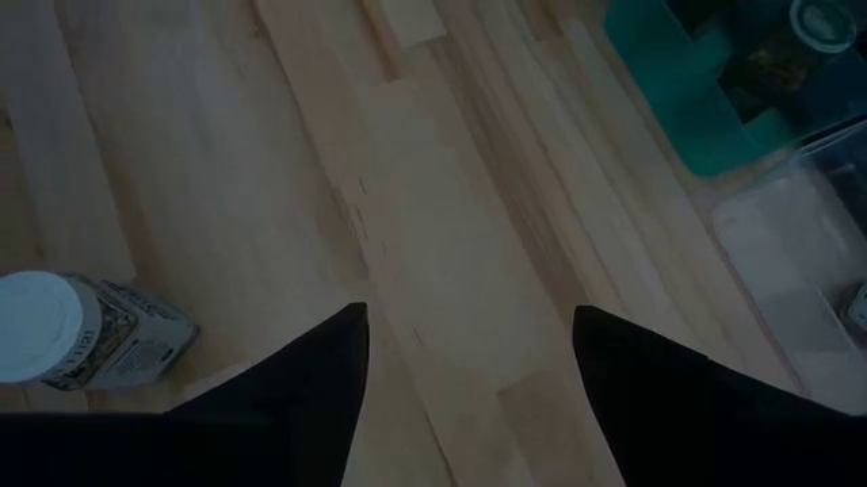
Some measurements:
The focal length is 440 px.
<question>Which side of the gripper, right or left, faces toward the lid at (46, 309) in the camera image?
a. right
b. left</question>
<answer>b</answer>
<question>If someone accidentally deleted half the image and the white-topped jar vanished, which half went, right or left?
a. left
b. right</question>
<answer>a</answer>
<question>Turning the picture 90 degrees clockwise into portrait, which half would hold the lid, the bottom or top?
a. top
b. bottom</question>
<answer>a</answer>
